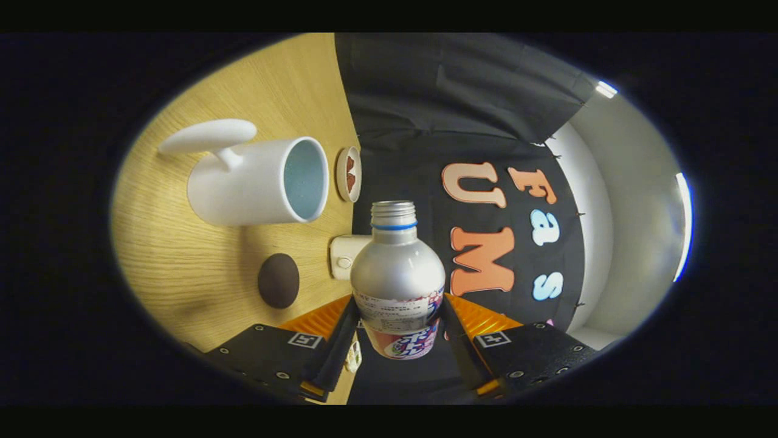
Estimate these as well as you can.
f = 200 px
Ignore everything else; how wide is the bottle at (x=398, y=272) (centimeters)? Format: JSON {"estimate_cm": 5.8}
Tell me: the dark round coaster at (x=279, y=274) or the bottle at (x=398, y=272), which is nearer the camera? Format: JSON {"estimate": "bottle"}
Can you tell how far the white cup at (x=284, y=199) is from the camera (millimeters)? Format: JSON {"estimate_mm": 91}
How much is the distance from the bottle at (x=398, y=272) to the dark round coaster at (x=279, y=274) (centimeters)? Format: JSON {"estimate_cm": 19.6}
